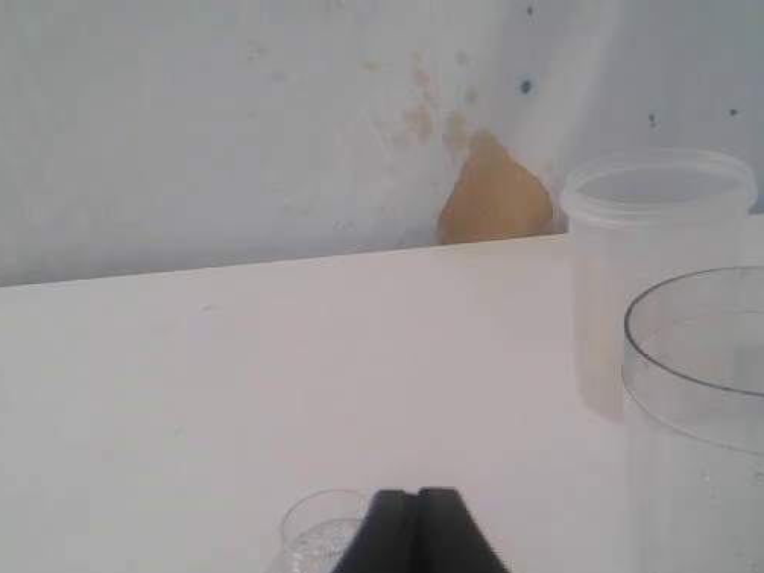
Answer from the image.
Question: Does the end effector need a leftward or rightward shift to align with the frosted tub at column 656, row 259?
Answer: right

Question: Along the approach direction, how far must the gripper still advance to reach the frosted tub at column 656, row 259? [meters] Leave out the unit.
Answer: 0.271

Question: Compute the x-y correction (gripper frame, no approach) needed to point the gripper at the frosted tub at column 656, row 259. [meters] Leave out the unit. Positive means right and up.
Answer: [0.128, -0.028]

